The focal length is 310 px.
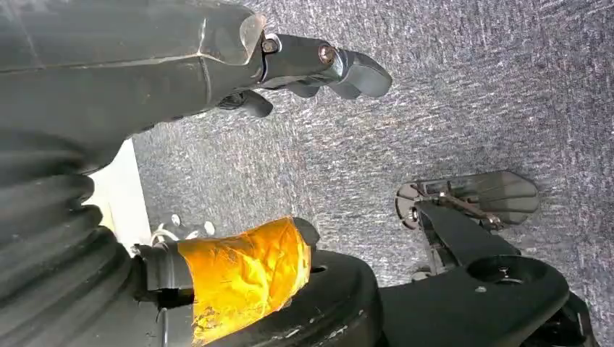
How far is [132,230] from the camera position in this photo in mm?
1133

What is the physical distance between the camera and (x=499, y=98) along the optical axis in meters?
0.501

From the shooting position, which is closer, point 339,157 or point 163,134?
point 339,157

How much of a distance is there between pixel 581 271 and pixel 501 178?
7.23 inches

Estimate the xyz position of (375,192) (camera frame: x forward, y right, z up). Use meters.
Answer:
(0.648, 0.131, -0.037)

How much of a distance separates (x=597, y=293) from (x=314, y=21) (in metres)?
0.700

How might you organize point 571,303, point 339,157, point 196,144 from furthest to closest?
1. point 196,144
2. point 339,157
3. point 571,303

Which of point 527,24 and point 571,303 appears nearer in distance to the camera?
point 571,303

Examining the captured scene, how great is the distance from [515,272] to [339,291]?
0.151 m

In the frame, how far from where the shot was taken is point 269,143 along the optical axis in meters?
0.784

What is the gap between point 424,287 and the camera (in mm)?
196

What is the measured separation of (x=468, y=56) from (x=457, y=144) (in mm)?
150

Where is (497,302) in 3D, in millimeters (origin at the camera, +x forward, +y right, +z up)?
(167, 101, -70)

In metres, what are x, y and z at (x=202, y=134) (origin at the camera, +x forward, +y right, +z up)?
(0.923, -0.327, 0.120)

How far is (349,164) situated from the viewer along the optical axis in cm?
67.1

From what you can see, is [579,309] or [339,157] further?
[339,157]

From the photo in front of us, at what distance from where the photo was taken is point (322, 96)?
2.234 ft

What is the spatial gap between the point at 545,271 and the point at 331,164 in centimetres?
52.1

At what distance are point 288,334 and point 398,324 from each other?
0.083 meters

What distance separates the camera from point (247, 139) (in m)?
0.822

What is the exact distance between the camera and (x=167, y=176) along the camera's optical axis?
105.8 centimetres

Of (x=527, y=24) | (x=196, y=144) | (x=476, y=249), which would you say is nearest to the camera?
(x=476, y=249)

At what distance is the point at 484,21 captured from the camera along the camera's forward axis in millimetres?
496
